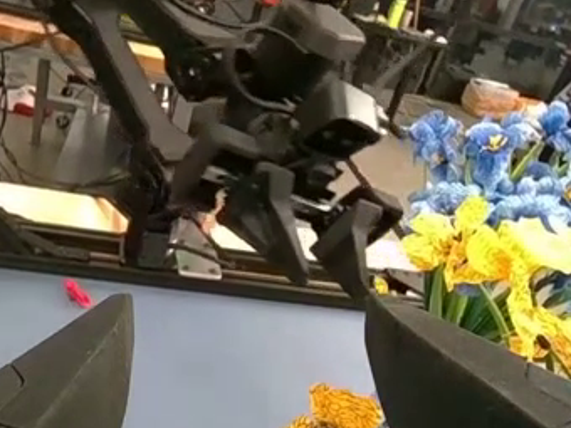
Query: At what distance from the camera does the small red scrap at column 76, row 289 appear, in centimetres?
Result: 53.9 centimetres
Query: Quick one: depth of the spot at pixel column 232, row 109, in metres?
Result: 0.445 metres
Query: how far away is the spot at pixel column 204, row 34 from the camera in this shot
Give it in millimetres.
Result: 455 millimetres
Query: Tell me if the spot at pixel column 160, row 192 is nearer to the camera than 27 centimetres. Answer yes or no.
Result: no
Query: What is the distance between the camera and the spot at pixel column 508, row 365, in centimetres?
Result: 7.8 centimetres
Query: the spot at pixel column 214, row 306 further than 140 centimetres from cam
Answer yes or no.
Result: no
